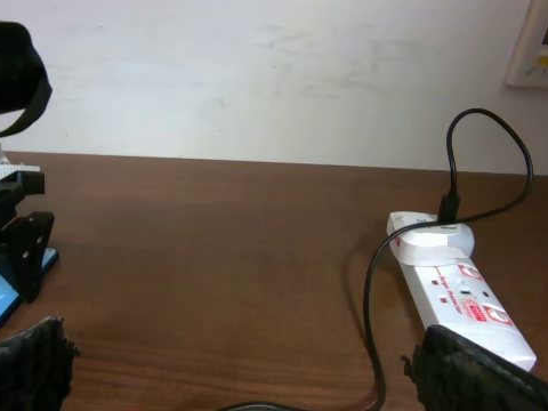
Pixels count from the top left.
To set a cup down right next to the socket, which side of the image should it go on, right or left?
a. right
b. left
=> a.
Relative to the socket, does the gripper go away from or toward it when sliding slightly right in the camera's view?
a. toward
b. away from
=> a.
